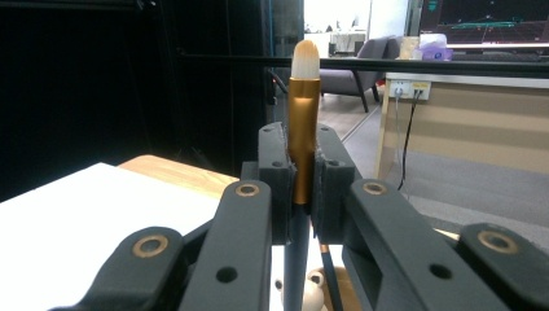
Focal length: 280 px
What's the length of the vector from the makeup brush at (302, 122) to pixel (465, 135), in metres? It's about 1.45 m.
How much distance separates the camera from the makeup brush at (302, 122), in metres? Roughly 0.10 m.
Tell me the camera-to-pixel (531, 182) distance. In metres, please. Around 1.73 m.
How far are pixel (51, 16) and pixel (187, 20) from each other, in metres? About 0.53 m apart.
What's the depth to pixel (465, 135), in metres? I'd estimate 1.27 m.
